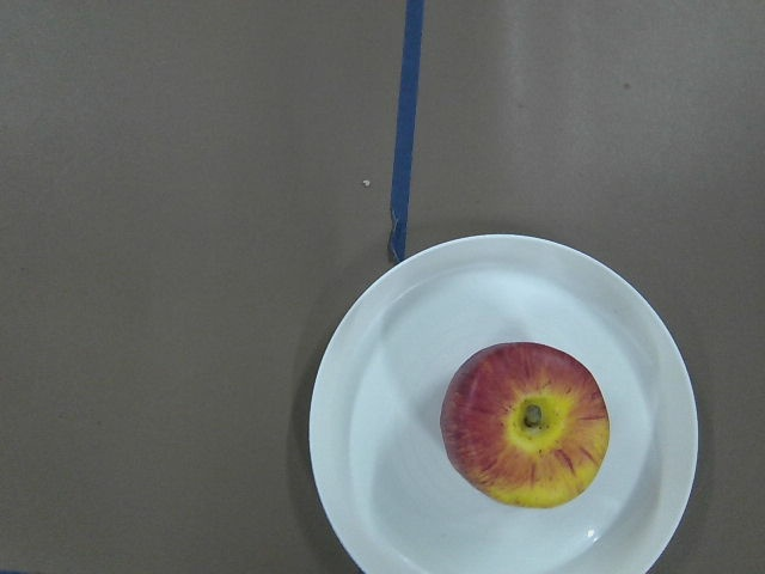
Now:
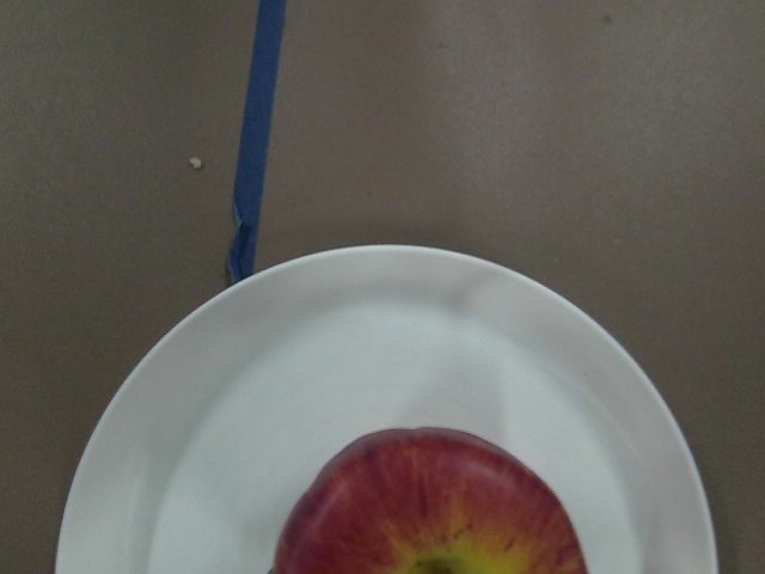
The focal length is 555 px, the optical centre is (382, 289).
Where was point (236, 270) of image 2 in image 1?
[395, 256]
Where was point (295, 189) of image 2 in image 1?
[434, 199]
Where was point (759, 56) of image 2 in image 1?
out of view
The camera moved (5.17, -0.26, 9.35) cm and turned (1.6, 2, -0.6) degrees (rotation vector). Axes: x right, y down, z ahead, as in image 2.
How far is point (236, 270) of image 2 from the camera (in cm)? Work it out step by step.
Same point in image 1: (395, 256)
Lens distortion: small
Corrected for the turn = (395, 256) rotated by (-1.6, -2, 0.6) degrees = (376, 272)
Shift in x = 376 - 236 = 140 px
Pixels from centre = 376 - 382 = -6 px
Depth = (focal length * move right - pixels from centre * move ahead) / shift = (555 * 5.17 - (-6) * 9.35) / 140 = (2869.35 - (-56.1)) / 140 = 2925.45 / 140 = 20.9 cm
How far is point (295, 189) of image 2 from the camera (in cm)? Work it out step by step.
Same point in image 1: (434, 199)
Lens distortion: small
Corrected for the turn = (434, 199) rotated by (-1.6, -2, 0.6) degrees = (415, 216)
Shift in x = 415 - 295 = 120 px
Pixels from centre = 415 - 382 = 33 px
Depth = (focal length * move right - pixels from centre * move ahead) / shift = (555 * 5.17 - 33 * 9.35) / 120 = (2869.35 - 308.55) / 120 = 2560.8 / 120 = 21.3 cm
